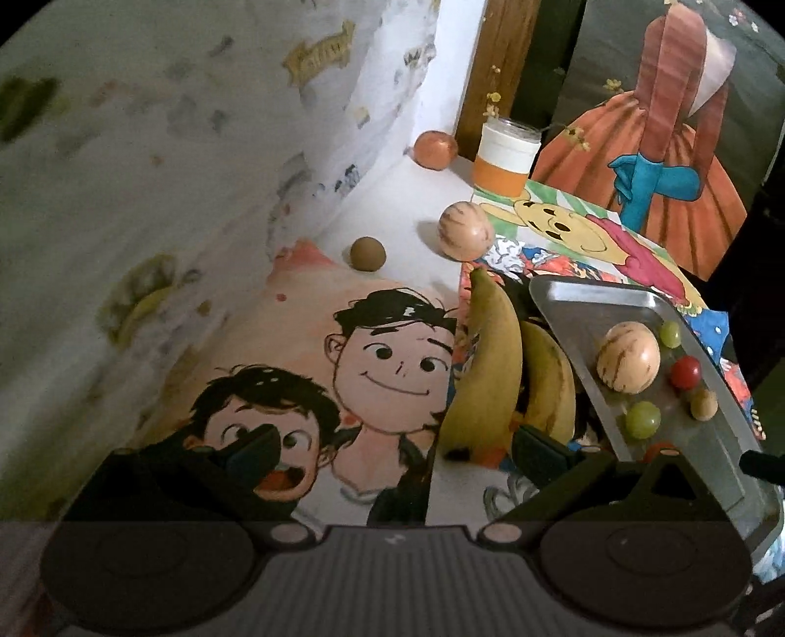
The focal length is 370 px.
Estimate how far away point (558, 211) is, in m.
0.48
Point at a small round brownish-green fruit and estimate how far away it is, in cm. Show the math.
Location: (366, 255)
Endpoints: (350, 254), (385, 254)
Apparent size = 385 - 350 = 35 px
Physical size ≈ 2.8 cm
Distance = focal length · physical size / apparent size = 370 · 2.8 / 35 = 29.6 cm
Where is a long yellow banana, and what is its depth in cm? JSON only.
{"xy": [478, 416], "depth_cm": 16.8}
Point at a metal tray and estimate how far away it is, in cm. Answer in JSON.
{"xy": [579, 308], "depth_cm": 30.5}
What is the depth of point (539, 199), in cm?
49.7
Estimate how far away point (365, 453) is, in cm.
17.5
